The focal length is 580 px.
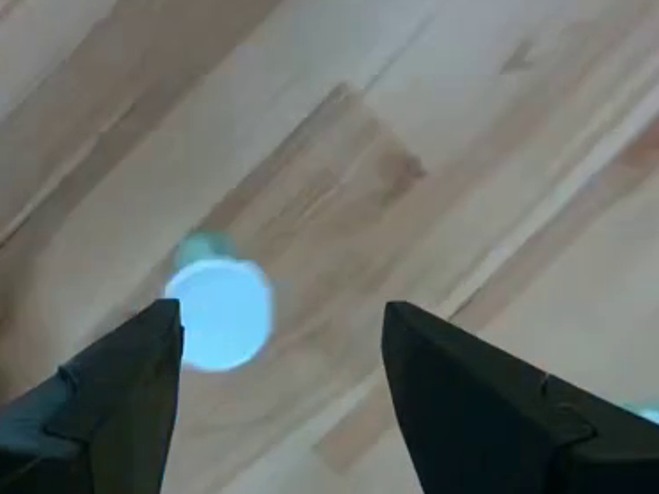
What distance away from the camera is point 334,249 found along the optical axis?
21.1 centimetres

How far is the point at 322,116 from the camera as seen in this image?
7.90 inches

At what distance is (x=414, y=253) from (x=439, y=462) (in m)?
0.134

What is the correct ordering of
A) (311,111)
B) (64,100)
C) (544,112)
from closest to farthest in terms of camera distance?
(64,100)
(311,111)
(544,112)

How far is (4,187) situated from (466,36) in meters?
0.167

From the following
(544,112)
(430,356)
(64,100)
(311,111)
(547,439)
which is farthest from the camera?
(544,112)

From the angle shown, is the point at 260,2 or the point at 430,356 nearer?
the point at 430,356

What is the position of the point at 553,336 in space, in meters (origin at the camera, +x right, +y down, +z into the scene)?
(0.085, 0.035, 0.240)

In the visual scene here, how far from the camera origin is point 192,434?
0.693 feet

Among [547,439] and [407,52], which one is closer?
[547,439]

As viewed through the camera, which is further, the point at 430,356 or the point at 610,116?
the point at 610,116

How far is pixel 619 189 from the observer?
0.234 metres

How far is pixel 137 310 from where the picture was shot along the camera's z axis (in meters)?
0.197

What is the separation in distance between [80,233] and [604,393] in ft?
0.700

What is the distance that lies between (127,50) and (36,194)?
5.7cm

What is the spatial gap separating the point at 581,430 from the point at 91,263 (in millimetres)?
165

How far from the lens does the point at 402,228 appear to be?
0.708 ft

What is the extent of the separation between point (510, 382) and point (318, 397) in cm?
15.1

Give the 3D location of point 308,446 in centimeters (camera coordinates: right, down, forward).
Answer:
(-0.9, 7.6, 22.4)

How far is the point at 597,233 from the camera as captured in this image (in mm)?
236

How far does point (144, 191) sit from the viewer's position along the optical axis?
190 millimetres

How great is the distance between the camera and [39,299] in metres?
0.188

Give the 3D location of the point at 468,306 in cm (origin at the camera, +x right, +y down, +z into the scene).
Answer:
(5.1, 2.2, 22.9)
